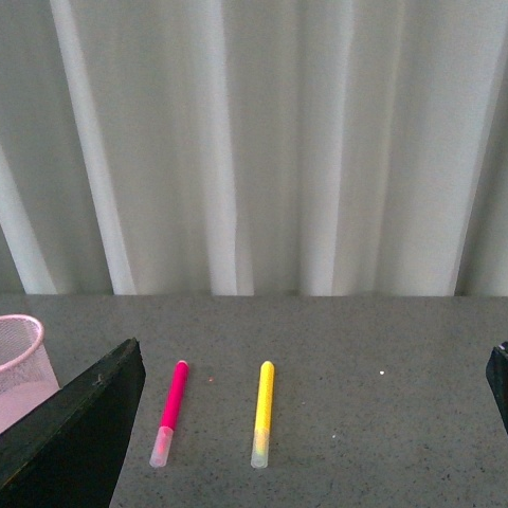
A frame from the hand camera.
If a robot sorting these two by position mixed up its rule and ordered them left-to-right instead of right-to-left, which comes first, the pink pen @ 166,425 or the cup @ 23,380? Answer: the cup
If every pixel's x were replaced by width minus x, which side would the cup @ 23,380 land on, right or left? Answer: right
